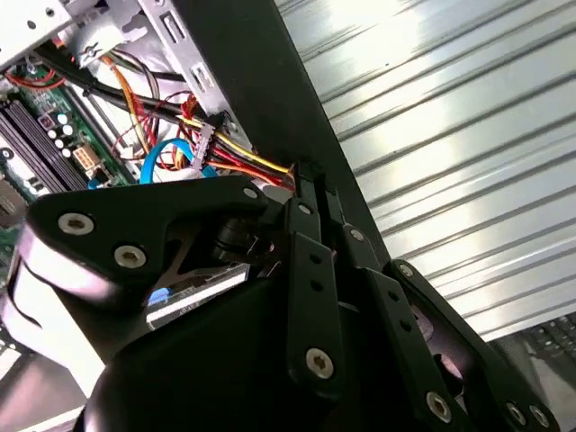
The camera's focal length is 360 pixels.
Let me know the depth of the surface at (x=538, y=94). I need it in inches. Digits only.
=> 12.7
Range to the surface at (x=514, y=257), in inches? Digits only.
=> 16.0
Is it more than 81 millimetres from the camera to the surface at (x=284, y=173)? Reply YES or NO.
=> YES.
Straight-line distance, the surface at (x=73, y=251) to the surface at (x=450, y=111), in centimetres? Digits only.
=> 34.2
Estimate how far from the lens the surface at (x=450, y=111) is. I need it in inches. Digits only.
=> 13.0
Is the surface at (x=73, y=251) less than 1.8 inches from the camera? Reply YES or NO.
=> NO.
